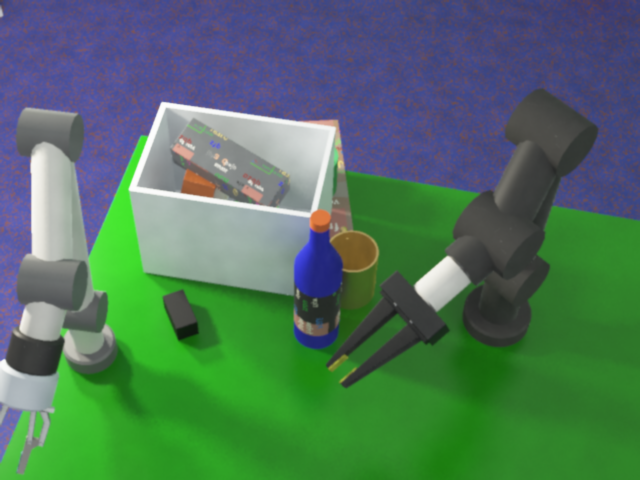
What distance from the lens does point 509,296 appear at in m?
1.69

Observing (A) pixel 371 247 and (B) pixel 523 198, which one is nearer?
(B) pixel 523 198

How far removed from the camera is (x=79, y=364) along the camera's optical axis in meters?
1.74

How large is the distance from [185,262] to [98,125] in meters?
1.64

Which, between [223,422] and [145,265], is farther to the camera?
[145,265]

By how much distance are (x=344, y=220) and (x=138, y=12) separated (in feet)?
6.54

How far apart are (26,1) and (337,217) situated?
7.139 ft

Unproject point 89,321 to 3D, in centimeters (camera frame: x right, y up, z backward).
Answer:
(-35.4, -12.5, -166.0)

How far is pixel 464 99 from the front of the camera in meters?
3.47

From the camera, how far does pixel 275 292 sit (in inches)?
73.62

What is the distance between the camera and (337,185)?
6.646ft

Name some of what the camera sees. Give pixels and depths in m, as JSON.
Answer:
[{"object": "bottle", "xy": [317, 286], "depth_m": 1.664}]

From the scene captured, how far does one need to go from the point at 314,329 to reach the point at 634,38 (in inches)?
92.58

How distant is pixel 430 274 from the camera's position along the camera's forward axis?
1487 millimetres

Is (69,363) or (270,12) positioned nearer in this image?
(69,363)

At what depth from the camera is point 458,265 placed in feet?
4.84

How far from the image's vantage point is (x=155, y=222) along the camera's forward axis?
177.3cm

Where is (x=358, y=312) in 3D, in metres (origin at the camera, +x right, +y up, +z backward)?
(0.066, -0.124, -1.853)
